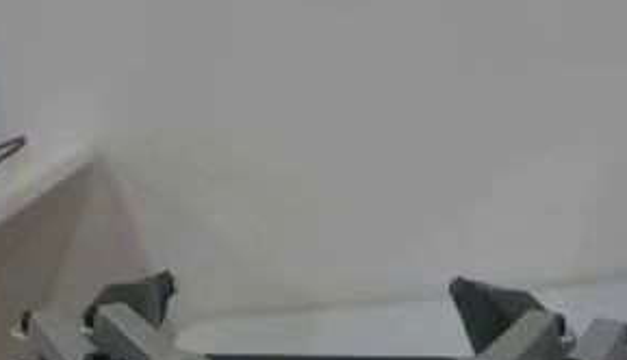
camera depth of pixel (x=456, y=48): 0.683 m
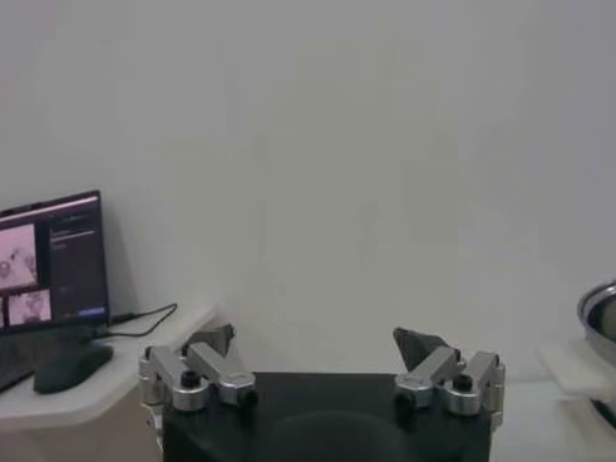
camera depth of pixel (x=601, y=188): 0.642 m
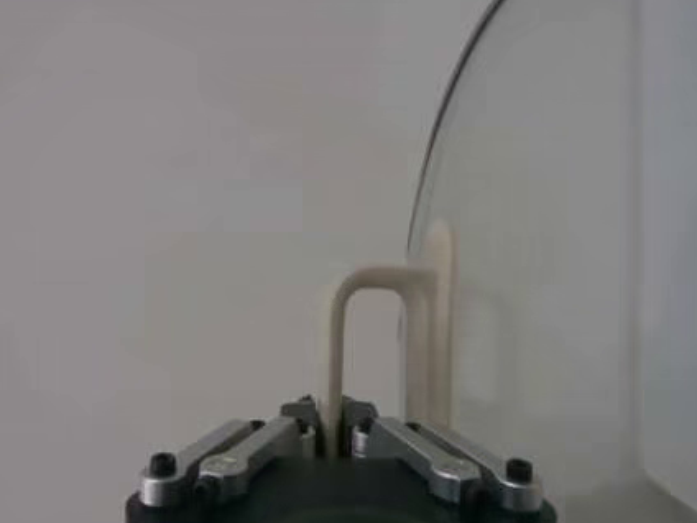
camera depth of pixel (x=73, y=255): 0.597 m
